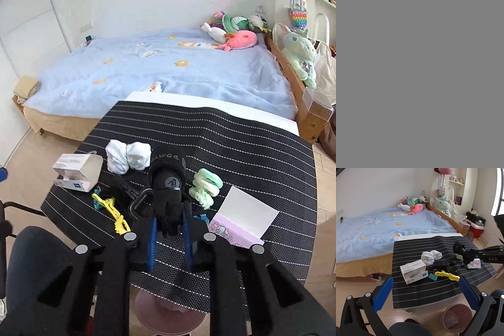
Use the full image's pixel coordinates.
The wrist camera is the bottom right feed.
> Not the length, the width: how wide is the white cardboard box at pixel x=413, y=271?
Options: 52.1 cm | 13.3 cm | 6.7 cm | 26.4 cm
6.7 cm
> Out of the blue-quilted bed at pixel x=384, y=228 and the crumpled white tissue wad at pixel x=430, y=257, which is closer in?
Options: the blue-quilted bed | the crumpled white tissue wad
the crumpled white tissue wad
> Camera distance of the white cardboard box at pixel x=413, y=271?
Options: 20.2 cm | 87.7 cm | 42.1 cm
20.2 cm
